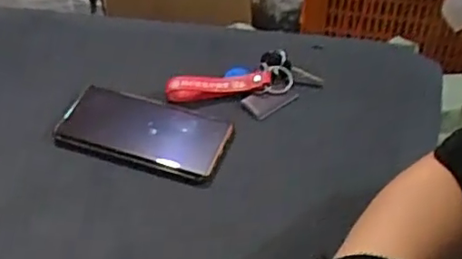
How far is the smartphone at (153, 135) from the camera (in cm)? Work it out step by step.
Opposite edges: (66, 110), (223, 157)
Physical span parallel to the image plane ≈ 15.5 cm
Span in the image = √((223 − 66)² + (157 − 110)²) = 164 px
Focal length ≈ 580 px
Depth = focal length × physical span / span in the image = 580 × 15.5 / 164 = 54.8 cm
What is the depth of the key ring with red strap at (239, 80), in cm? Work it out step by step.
Opposite edges: (165, 93), (323, 80)
Physical span parallel to the image plane ≈ 15.6 cm
Span in the image = √((323 − 165)² + (93 − 80)²) = 159 px
Depth = focal length × physical span / span in the image = 580 × 15.6 / 159 = 56.9 cm
